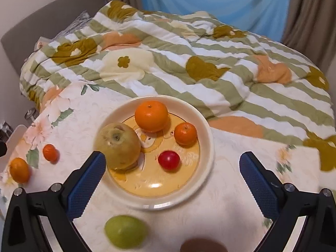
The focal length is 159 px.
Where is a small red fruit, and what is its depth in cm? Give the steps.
Pixel: (169, 160)
Edge pixels: (164, 151), (173, 170)
Size in the image = √((173 - 164)² + (170 - 151)²) = 21 px
Actual size ≈ 3.1 cm
Depth = focal length × actual size / size in the image = 159 × 3.1 / 21 = 23.5 cm
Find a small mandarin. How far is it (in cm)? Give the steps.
Pixel: (185, 133)
Edge pixels: (174, 138), (196, 132)
Size in the image = √((196 - 174)² + (138 - 132)²) = 23 px
Actual size ≈ 3.7 cm
Depth = focal length × actual size / size in the image = 159 × 3.7 / 23 = 25.6 cm
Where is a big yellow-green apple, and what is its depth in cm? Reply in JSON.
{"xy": [118, 146], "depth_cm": 20.6}
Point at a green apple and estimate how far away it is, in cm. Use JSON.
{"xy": [125, 231], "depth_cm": 14.5}
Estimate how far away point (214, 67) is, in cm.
66.8
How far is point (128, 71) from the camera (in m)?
0.70
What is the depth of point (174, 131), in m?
0.26
